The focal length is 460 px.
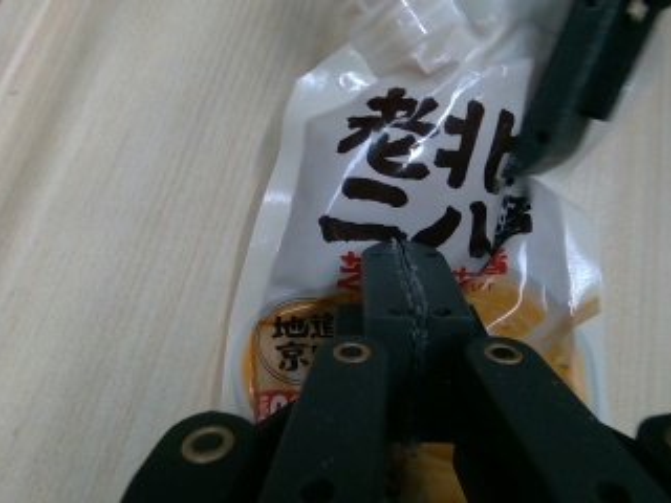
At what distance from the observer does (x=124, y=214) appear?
0.118 meters

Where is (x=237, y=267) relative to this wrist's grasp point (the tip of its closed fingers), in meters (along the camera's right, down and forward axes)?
(-0.040, -0.004, 0.003)

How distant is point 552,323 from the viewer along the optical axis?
0.089 metres

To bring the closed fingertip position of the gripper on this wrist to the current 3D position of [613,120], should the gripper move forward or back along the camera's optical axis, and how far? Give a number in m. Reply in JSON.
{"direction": "forward", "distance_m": 0.026}

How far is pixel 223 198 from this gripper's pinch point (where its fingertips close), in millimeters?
50

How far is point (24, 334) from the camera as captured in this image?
0.108 m

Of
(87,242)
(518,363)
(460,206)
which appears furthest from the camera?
(87,242)

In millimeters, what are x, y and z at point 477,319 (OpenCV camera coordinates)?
(25, 12, 80)

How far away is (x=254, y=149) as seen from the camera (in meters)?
0.126

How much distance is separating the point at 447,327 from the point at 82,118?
111 mm

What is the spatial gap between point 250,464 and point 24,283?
3.40 inches

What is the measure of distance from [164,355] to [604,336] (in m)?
0.113

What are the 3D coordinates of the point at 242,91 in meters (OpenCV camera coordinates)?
(-0.026, -0.046, 0.131)

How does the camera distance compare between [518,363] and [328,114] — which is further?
[328,114]

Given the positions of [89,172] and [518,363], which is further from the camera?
[89,172]

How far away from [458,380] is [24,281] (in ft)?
0.335

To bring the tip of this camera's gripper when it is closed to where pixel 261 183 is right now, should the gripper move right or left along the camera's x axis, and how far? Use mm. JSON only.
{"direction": "left", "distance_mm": 35}

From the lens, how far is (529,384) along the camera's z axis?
61 millimetres

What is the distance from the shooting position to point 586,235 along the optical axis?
0.106 m

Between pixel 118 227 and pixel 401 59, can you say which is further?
pixel 118 227

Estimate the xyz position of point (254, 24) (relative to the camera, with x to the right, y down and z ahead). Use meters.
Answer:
(-0.024, -0.068, 0.138)

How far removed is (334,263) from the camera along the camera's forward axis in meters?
0.090

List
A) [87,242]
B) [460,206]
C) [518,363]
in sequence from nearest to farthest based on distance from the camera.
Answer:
[518,363], [460,206], [87,242]

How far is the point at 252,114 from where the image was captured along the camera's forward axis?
129 millimetres

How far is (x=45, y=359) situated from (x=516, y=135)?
0.115 metres

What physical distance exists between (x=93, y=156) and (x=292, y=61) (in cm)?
6.1

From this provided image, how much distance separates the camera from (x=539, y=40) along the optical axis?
0.097m
